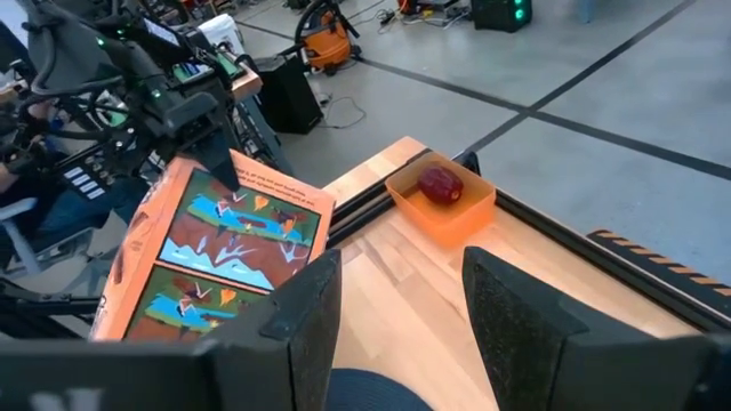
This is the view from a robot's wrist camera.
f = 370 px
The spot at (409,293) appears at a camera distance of 0.6 m.
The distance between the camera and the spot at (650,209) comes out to 1.5 m.
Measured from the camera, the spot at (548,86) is 2.4 m away.
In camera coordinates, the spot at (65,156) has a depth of 1.7 m.
